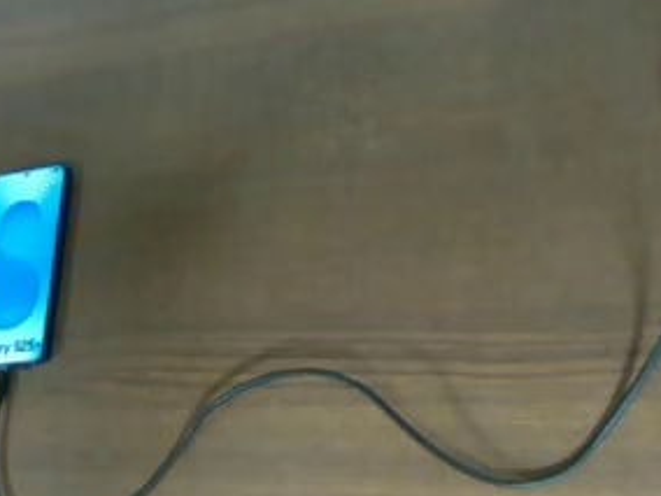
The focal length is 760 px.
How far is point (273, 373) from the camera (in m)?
0.499
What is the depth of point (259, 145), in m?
0.560
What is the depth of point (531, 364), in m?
0.456
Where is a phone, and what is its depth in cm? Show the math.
Location: (17, 273)
Edge pixels: (4, 365), (28, 171)
Size in the image = √((28 − 4)² + (365 − 171)²) = 195 px
Real size ≈ 15.6 cm
Distance = focal length × real size / size in the image = 760 × 15.6 / 195 = 60.8 cm
